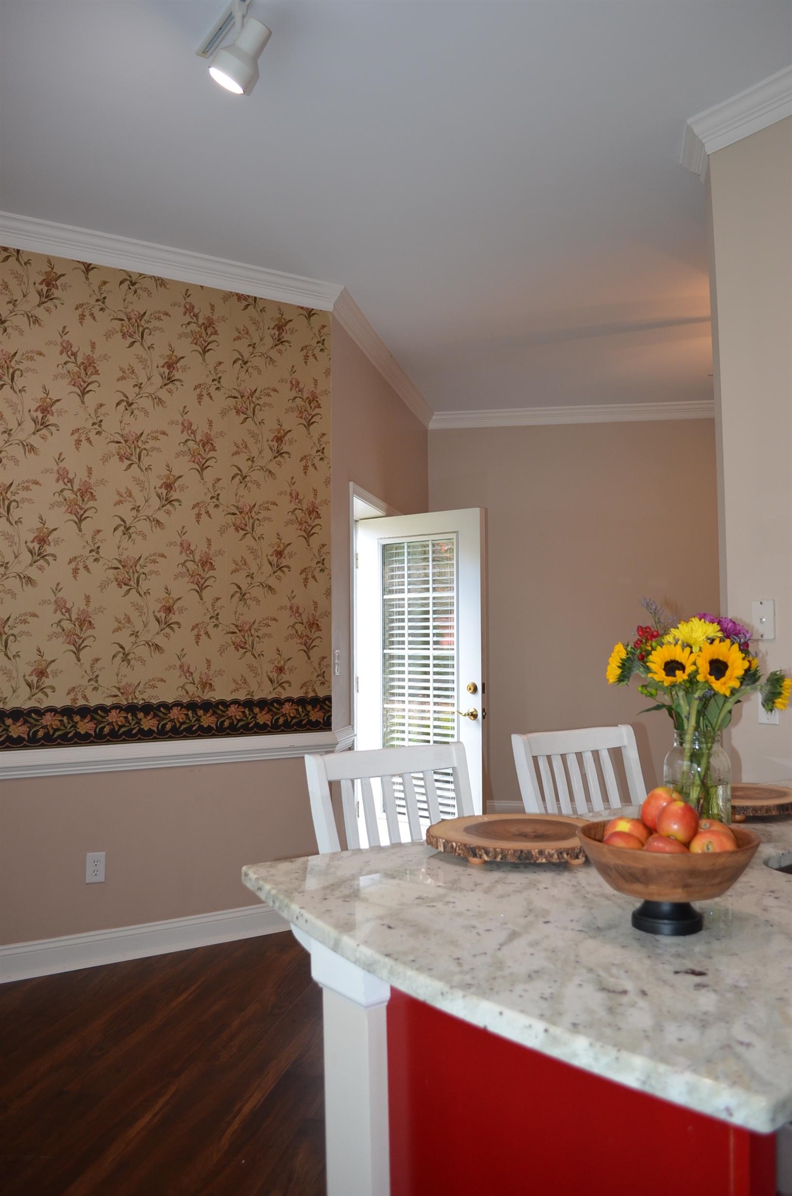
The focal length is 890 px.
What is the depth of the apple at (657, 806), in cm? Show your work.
Opposite edges: (670, 787), (643, 824)
Actual size ≈ 6.8 cm
Apparent size = sqrt((670 - 643)^2 + (824 - 787)^2) = 46 px
Distance from the camera = focal length * actual size / apparent size = 890 * 6.8 / 46 = 131.6 cm
